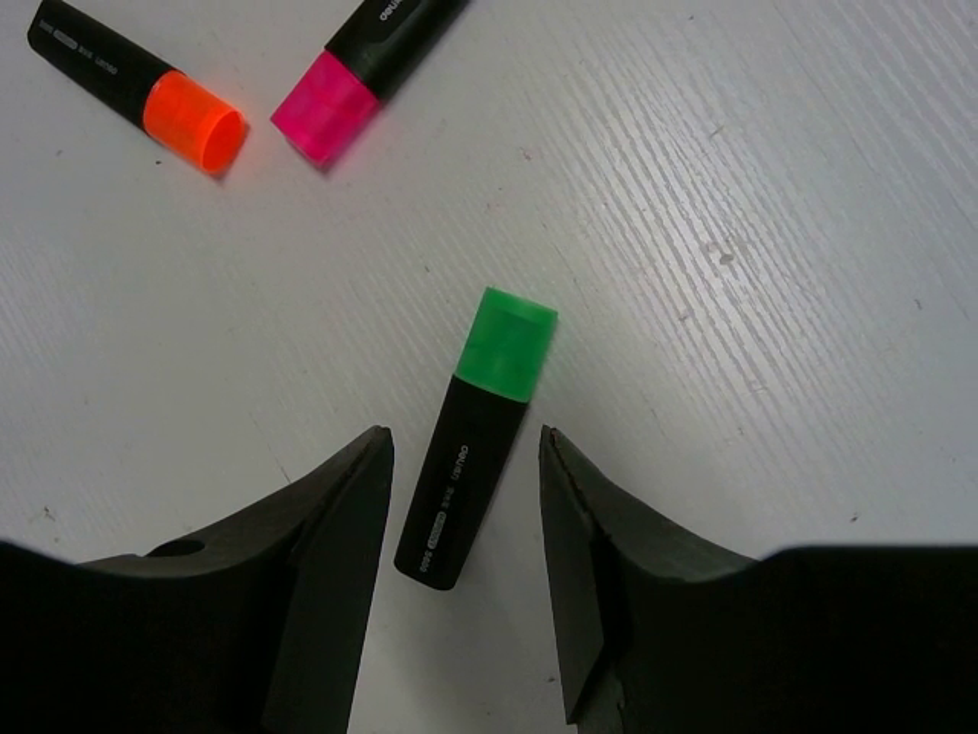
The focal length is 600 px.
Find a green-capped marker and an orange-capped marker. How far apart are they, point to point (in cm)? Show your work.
Green-capped marker: pixel (474, 459), depth ≈ 20.1 cm
Orange-capped marker: pixel (138, 92), depth ≈ 22.6 cm
Difference across the image ≈ 18.8 cm
Depth difference = 22.6 − 20.1 = 2.5 cm
Straight-line distance = √(difference across the image² + depth difference²) = √(18.8² + 2.5²) = 19.0 cm
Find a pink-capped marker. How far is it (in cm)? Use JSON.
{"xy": [365, 71], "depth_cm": 20.6}
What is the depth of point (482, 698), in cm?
21.7
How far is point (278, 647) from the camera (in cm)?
7.1
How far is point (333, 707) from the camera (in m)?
0.10
